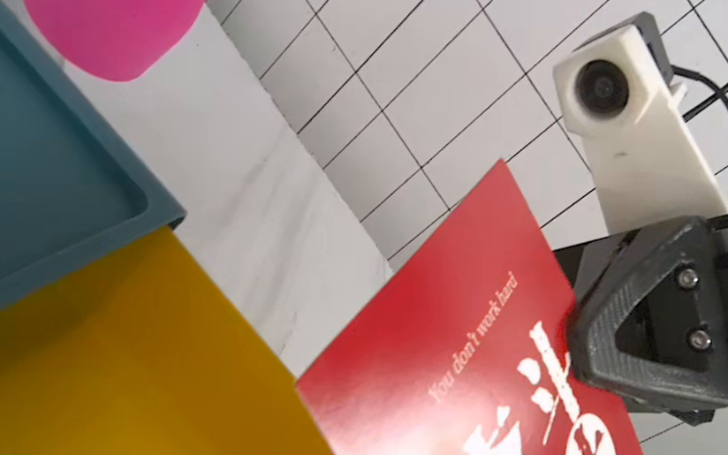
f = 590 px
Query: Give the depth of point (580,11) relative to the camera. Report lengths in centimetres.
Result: 60.5 cm.
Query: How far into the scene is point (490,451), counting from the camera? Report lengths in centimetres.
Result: 13.3 cm.
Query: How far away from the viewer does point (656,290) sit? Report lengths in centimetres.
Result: 20.5 cm.
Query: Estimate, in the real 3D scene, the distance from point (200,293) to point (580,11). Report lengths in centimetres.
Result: 52.5 cm.
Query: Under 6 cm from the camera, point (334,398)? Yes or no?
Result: No.
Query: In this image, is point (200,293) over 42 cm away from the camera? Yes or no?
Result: No.
